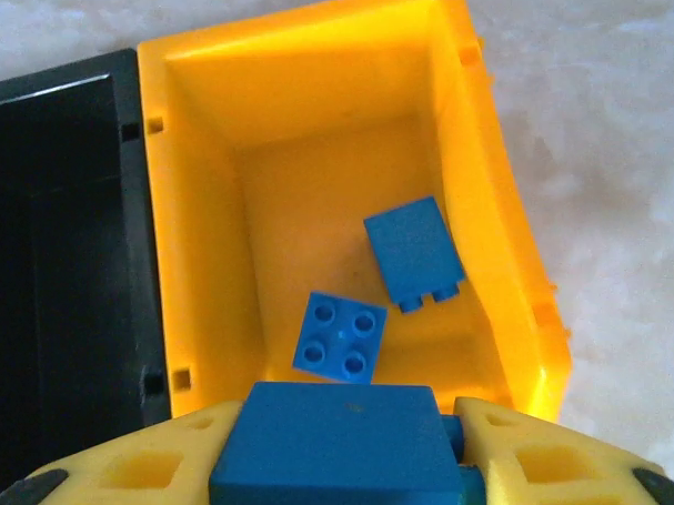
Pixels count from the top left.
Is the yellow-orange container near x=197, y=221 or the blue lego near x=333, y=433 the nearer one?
the blue lego
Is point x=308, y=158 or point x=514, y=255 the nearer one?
point x=514, y=255
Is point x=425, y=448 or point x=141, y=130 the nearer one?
point x=425, y=448
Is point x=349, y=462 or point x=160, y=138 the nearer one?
point x=349, y=462
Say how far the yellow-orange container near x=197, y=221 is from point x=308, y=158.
approximately 3.3 in
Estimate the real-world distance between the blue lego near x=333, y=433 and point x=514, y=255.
approximately 3.5 in
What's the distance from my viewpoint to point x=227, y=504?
approximately 2.4 in
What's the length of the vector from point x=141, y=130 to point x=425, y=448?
approximately 5.6 in
